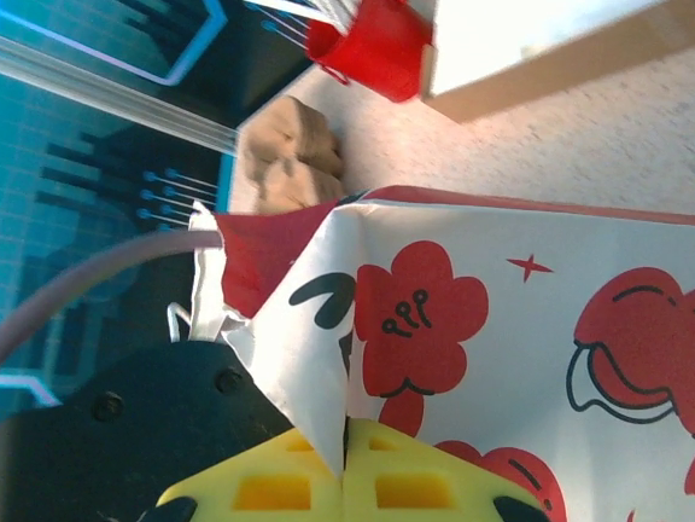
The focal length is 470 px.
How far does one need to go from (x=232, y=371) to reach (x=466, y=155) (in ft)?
1.273

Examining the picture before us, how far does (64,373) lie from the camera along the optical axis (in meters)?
0.733

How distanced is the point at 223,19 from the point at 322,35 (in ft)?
0.797

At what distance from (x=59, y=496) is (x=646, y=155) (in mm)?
371

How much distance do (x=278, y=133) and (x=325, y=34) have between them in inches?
5.48

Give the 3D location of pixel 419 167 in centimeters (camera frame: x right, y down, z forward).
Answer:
(7.5, -9.8, 49.9)

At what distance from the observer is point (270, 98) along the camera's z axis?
85.8cm

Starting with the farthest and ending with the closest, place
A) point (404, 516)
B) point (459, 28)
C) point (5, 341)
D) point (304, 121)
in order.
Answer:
point (304, 121), point (459, 28), point (5, 341), point (404, 516)

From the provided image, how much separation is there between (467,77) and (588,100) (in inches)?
3.83

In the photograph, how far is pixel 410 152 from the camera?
51.4 cm

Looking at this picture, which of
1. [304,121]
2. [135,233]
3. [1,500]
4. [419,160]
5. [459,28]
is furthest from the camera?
[135,233]

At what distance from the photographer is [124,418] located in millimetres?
102

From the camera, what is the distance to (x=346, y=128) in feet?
2.040

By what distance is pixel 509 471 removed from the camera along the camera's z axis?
0.408ft

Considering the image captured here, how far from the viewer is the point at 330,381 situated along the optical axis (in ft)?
0.257

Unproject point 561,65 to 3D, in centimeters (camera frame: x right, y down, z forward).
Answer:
(15.9, -14.5, 35.5)

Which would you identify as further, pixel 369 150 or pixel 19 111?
pixel 19 111

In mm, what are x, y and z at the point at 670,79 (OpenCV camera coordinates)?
(219, -123, 324)

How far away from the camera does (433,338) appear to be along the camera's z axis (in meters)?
0.117

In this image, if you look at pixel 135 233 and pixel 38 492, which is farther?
pixel 135 233

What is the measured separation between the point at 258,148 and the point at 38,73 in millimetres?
457

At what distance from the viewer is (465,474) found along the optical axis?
68 mm

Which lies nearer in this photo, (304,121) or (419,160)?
(419,160)
